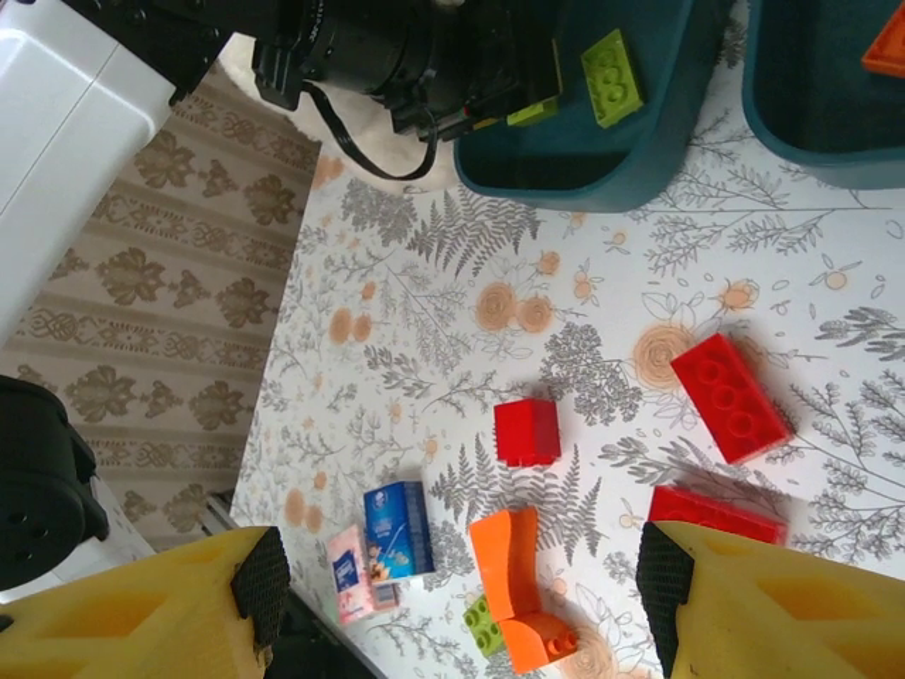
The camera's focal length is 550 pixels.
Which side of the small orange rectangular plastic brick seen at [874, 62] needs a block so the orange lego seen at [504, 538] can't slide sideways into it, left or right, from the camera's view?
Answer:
left
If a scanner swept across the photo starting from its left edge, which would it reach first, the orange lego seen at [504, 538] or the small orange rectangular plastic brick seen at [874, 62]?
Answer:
the orange lego
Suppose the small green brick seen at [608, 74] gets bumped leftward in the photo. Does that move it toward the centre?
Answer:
yes
